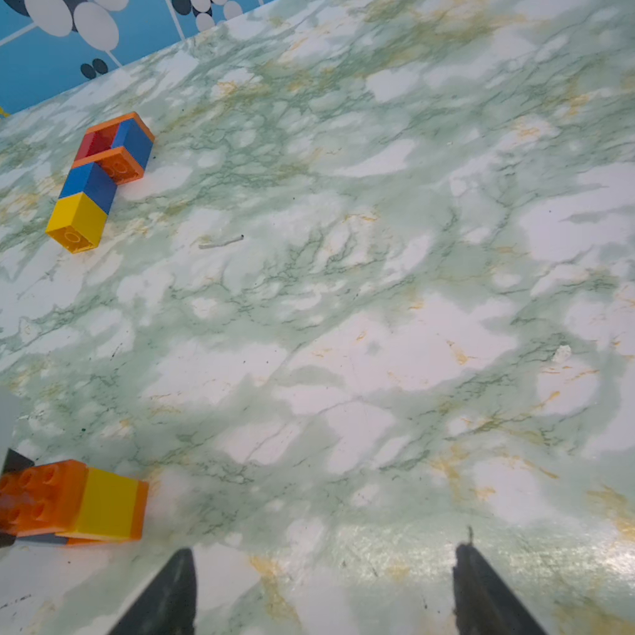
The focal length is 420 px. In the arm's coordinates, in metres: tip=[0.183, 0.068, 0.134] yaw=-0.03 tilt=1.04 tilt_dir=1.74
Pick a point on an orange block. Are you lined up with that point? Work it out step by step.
Orange block: pixel (32, 501)
Spot straight below the gripper: (409, 591)
Offset right in the picture ≈ -0.182 m
Offset up in the picture ≈ 0.037 m
Picture right, in the arm's axes = (cos(yaw), sin(yaw)) = (cos(-0.03), sin(-0.03)) = (1.000, -0.030)
Picture up, in the arm's axes = (-sin(yaw), cos(yaw)) = (0.030, 1.000)
Move = offset right × picture right + offset up × picture up = -0.182 × (1.000, -0.030) + 0.037 × (0.030, 1.000) = (-0.181, 0.042) m
New position = tip + move = (0.183, 0.068) + (-0.181, 0.042) = (0.002, 0.110) m
Distance to move = √((-0.181)² + 0.042²) = 0.186 m
Lined up (within 0.02 m)? 0.186 ≥ 0.02, so no
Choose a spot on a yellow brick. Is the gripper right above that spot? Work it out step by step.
Yellow brick: pixel (78, 219)
Spot straight below the gripper: (409, 591)
Offset right in the picture ≈ -0.269 m
Offset up in the picture ≈ 0.279 m
Picture right, in the arm's axes = (cos(yaw), sin(yaw)) = (cos(-0.03), sin(-0.03)) = (1.000, -0.030)
Picture up, in the arm's axes = (-sin(yaw), cos(yaw)) = (0.030, 1.000)
Move = offset right × picture right + offset up × picture up = -0.269 × (1.000, -0.030) + 0.279 × (0.030, 1.000) = (-0.261, 0.287) m
New position = tip + move = (0.183, 0.068) + (-0.261, 0.287) = (-0.078, 0.355) m
Distance to move = √((-0.261)² + 0.287²) = 0.388 m
Lined up (within 0.02 m)? 0.388 ≥ 0.02, so no
